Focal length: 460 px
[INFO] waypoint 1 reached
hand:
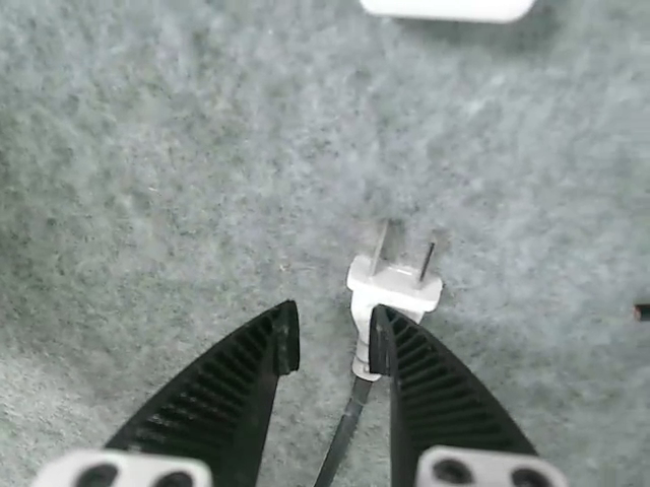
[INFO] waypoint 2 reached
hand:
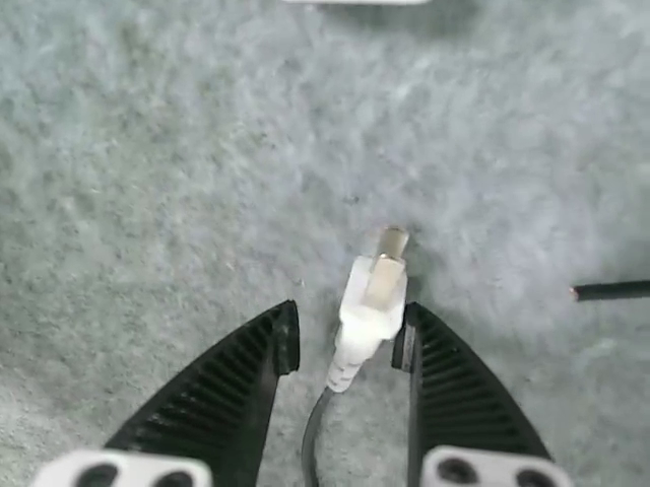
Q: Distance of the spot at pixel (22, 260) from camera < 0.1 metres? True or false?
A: False
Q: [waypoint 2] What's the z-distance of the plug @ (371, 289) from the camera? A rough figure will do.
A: About 0.11 metres
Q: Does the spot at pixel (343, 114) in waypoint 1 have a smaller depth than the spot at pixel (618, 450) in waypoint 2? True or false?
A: True
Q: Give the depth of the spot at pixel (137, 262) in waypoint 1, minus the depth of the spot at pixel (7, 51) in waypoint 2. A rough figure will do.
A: 0.03 metres
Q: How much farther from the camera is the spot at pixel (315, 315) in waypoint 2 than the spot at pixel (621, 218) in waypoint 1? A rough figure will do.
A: 0.03 metres
